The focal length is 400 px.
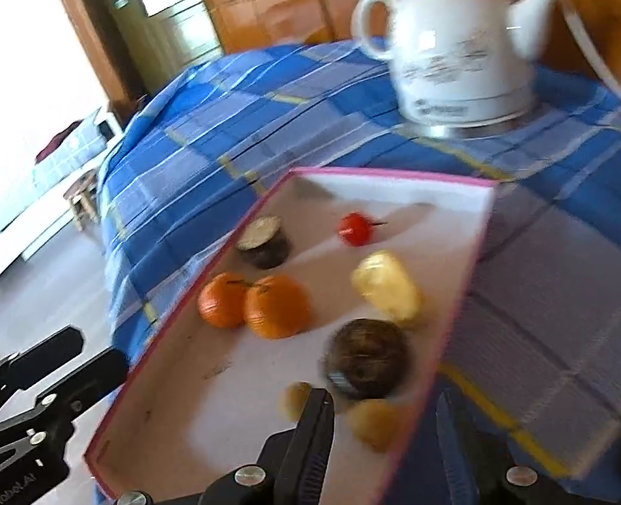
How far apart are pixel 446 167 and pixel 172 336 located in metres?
0.27

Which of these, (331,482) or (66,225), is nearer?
(331,482)

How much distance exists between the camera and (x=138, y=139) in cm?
78.7

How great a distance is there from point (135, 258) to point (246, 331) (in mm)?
208

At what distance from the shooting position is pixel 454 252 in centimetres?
26.6

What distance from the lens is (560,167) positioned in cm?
29.5

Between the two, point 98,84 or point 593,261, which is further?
point 98,84

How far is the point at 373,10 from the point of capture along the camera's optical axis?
66.5cm

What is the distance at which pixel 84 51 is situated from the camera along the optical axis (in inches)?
82.45

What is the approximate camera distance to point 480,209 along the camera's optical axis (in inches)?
10.99

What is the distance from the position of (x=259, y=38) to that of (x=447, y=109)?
999 mm

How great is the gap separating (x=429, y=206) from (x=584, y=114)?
24.2cm

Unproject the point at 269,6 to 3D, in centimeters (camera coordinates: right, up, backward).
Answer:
(-14.2, 68.3, -96.4)

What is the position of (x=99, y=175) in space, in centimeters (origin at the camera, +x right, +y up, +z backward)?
(-45.8, 17.1, -76.9)

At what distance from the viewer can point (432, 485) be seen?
0.17 metres

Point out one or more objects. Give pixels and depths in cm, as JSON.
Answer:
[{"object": "pink-rimmed white tray", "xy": [459, 288], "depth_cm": 20.7}, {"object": "white ceramic kettle", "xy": [462, 53], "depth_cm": 31.3}]

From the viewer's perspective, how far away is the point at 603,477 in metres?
0.13

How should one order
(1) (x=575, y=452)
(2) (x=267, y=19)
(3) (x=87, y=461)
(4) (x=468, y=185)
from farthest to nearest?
(2) (x=267, y=19)
(4) (x=468, y=185)
(3) (x=87, y=461)
(1) (x=575, y=452)
